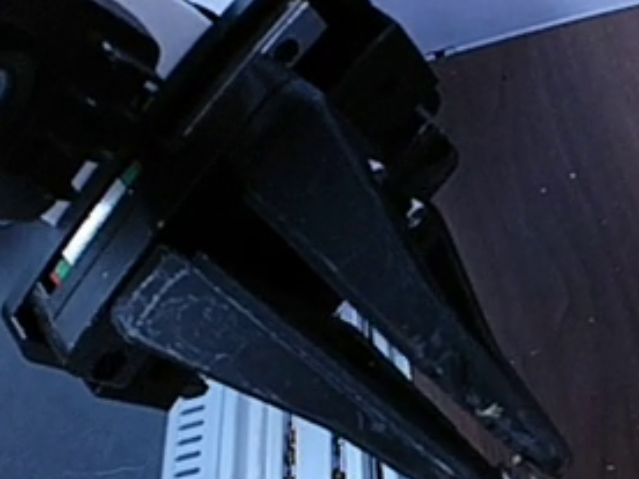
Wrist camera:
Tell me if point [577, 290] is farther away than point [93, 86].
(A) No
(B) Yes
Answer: (B)
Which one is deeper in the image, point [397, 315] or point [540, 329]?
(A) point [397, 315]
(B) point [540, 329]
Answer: (B)
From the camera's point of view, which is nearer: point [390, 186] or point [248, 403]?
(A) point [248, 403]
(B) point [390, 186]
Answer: (B)
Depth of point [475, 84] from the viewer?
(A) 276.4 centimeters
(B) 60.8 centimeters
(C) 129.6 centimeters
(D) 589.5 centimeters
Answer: (B)
